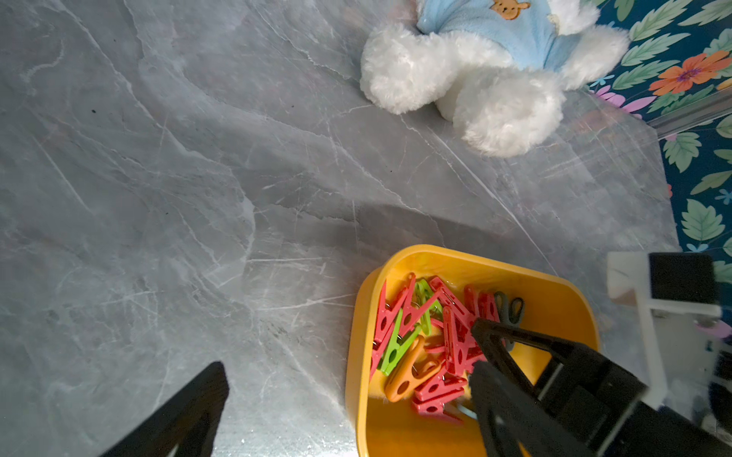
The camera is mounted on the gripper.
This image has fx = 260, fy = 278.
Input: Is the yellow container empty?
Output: No, it has several colorful clips in it.
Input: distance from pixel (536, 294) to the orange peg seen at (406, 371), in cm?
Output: 16.4 cm
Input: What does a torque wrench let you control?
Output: How tightly a bolt is turned
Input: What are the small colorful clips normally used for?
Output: They are normally used to hang laundry on a line.
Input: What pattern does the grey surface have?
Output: Marble-like veins
